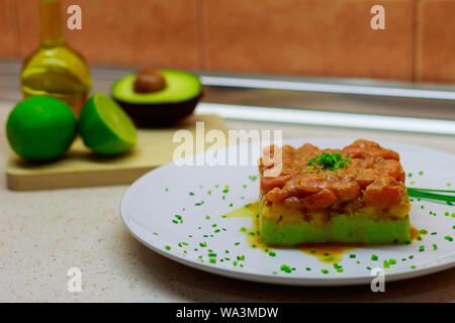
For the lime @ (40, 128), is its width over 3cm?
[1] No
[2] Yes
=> [2]
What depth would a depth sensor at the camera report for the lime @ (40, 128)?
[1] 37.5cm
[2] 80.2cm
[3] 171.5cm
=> [2]
